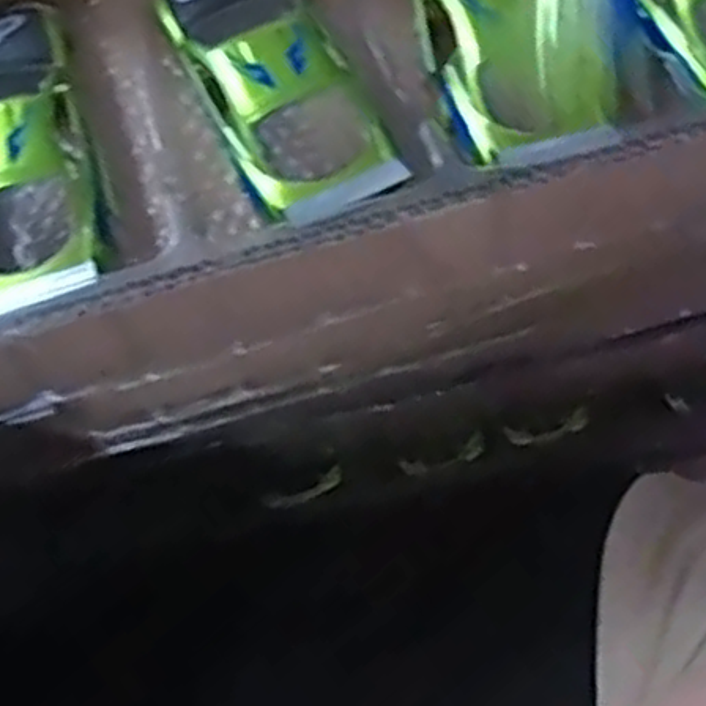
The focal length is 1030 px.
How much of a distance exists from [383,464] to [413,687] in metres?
0.118

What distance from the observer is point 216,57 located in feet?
1.106

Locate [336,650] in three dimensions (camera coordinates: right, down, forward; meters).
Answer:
(-0.008, 0.148, 0.545)

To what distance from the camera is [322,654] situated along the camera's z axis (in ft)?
1.779

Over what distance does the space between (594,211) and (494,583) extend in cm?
30.6

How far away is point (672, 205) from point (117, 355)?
186 mm

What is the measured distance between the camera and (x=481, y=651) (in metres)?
0.566

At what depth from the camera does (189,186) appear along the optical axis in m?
0.358

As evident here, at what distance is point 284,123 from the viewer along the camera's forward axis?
14.31 inches

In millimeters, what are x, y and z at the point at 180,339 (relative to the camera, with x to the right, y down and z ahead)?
(-53, -5, 324)

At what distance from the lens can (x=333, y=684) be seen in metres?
0.536

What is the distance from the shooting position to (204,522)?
544 millimetres

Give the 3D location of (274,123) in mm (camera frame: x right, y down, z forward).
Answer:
(-28, -82, 363)

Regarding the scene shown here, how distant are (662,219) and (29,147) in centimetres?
20.9

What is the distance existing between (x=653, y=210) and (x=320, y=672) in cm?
30.8

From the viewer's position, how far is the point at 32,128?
0.324 meters

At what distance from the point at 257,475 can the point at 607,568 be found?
0.205 meters

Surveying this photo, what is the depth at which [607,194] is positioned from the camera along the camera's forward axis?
321 millimetres
